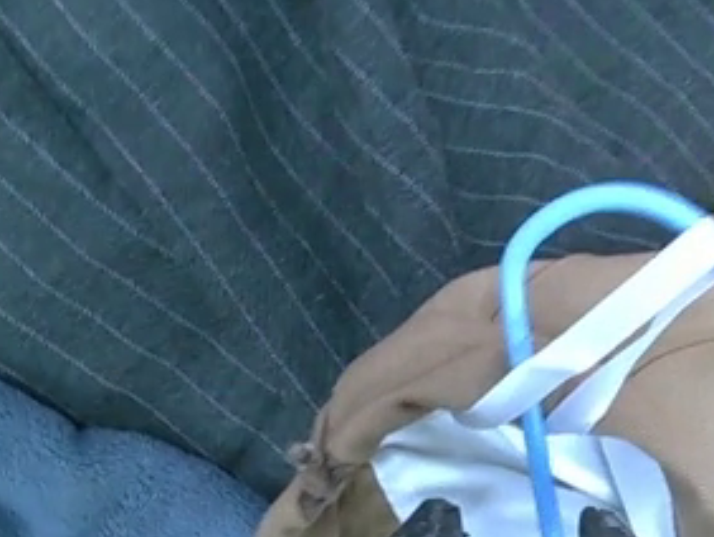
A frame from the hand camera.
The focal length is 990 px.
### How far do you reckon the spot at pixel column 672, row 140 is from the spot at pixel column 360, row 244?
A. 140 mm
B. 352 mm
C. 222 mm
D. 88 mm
D. 88 mm

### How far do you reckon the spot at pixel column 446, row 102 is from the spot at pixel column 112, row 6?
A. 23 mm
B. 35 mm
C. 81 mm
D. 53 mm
C. 81 mm

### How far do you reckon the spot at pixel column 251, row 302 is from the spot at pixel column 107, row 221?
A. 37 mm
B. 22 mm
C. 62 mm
A. 37 mm

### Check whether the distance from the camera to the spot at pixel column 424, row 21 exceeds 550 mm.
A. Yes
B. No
B. No

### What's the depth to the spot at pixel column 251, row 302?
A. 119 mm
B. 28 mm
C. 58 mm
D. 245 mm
D. 245 mm

